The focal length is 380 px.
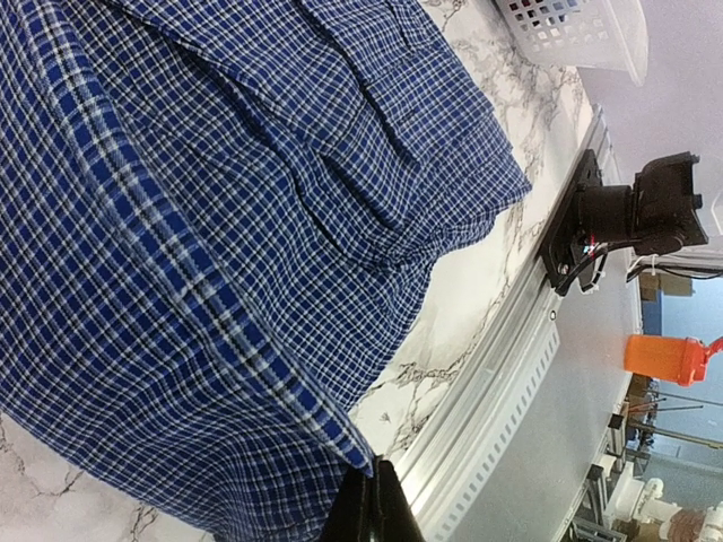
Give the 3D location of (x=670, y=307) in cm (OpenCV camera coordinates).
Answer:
(225.7, 21.7, 223.0)

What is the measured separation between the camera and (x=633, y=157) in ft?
1.54

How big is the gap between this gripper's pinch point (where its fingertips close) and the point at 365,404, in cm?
11.3

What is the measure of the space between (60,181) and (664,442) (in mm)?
4947

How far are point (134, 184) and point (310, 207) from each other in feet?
0.34

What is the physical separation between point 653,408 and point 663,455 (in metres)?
0.86

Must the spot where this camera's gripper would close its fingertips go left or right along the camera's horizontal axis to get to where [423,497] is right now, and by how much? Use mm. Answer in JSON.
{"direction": "right", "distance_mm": 39}

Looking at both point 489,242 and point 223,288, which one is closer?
point 223,288

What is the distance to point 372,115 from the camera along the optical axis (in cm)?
17.3

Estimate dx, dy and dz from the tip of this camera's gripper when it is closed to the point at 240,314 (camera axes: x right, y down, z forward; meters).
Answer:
(-0.027, -0.046, -0.020)

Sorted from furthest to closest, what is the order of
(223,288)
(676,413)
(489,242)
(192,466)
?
(676,413) > (489,242) > (192,466) > (223,288)

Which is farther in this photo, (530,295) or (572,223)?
(572,223)

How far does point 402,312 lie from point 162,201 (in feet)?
0.52

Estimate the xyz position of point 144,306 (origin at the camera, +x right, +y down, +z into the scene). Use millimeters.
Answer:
(-69, 9, 103)

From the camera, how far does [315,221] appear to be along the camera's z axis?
0.17m

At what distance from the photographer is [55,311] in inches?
3.86

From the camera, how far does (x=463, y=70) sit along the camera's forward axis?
0.645ft

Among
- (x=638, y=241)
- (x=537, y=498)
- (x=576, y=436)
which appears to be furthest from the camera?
(x=576, y=436)

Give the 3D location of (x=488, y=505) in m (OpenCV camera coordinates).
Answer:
(0.116, 0.219, 0.312)

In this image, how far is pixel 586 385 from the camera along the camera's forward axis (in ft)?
1.47

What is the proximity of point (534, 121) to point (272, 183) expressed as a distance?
27.3 cm

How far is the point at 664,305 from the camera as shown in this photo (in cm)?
226.0

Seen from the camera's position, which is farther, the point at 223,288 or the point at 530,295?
the point at 530,295

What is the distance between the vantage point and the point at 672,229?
26.8 cm

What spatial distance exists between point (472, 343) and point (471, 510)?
167 mm

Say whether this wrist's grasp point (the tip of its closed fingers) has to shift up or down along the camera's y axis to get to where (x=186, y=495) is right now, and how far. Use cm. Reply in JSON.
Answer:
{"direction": "down", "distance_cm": 3.8}

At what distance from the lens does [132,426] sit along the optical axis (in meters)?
0.12
